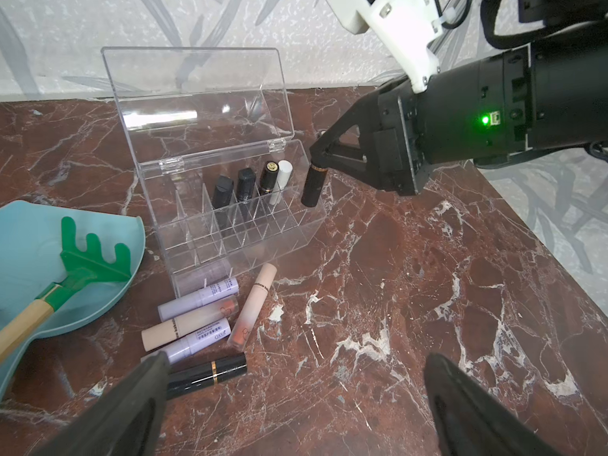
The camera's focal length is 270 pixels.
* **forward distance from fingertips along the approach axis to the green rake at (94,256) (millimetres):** 158
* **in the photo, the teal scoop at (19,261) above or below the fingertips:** above
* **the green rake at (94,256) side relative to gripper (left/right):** left
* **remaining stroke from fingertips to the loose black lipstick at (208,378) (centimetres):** 9.2
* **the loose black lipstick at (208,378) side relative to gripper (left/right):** left
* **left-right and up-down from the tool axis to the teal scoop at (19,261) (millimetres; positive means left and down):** 268, 64
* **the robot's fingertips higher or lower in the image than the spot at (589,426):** higher
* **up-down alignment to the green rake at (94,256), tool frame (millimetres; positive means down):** 64
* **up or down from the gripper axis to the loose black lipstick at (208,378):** down
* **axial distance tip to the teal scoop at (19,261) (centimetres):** 15.1
